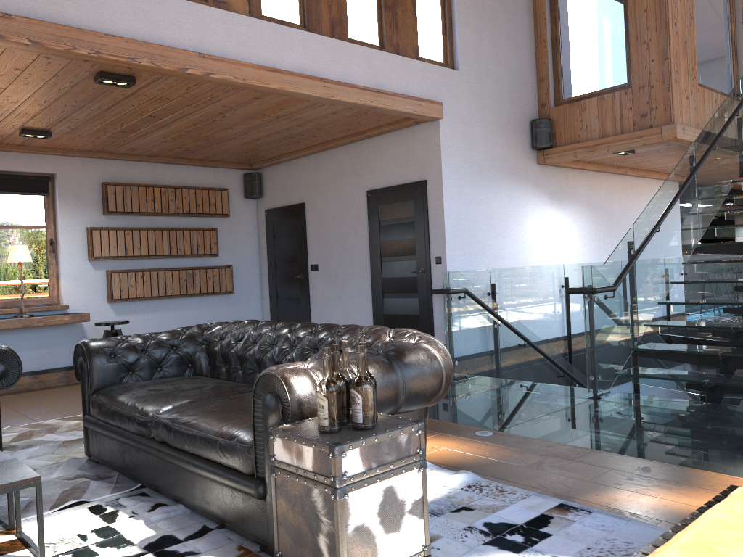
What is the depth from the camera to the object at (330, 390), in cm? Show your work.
Opposite edges: (326, 347), (330, 433)
True span across the line of sight ≈ 29.4 cm
Span in pixels = √((330 − 326)² + (433 − 347)²) = 86 px
Focal length ≈ 640 px
Depth = focal length × true span ÷ span in pixels = 640 × 29.4 ÷ 86 = 218.8 cm
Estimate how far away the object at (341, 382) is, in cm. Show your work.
Opposite edges: (331, 344), (347, 423)
True span across the line of sight ≈ 29.0 cm
Span in pixels = √((347 − 331)² + (423 − 344)²) = 81 px
Depth = focal length × true span ÷ span in pixels = 640 × 29.0 ÷ 81 = 229.1 cm
